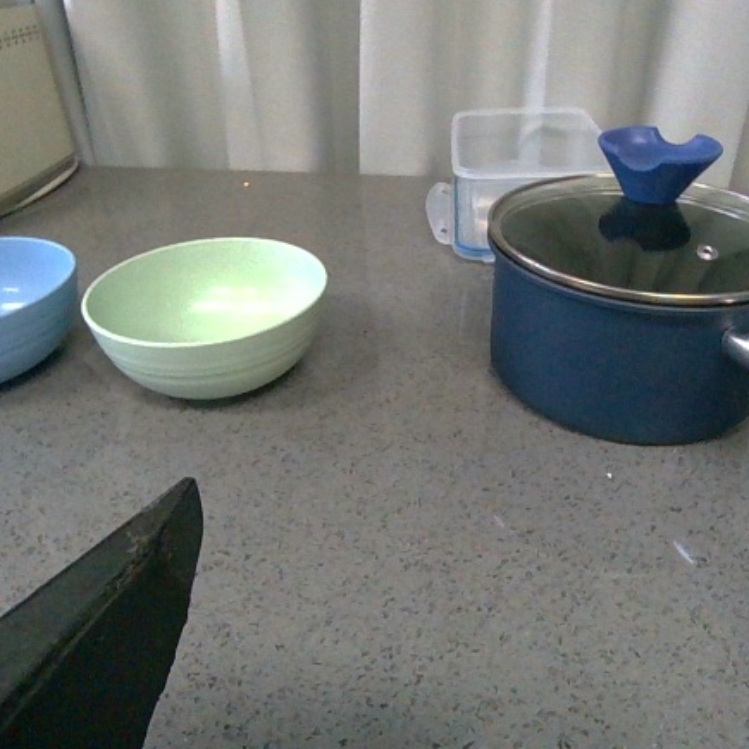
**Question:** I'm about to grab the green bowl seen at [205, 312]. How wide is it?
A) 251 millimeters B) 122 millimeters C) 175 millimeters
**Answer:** B) 122 millimeters

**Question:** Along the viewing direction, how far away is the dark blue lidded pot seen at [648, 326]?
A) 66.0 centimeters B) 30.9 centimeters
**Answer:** B) 30.9 centimeters

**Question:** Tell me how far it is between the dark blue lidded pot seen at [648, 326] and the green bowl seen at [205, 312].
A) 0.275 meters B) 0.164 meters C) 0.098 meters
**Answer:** A) 0.275 meters

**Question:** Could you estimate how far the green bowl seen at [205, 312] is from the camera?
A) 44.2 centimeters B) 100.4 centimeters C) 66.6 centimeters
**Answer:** A) 44.2 centimeters

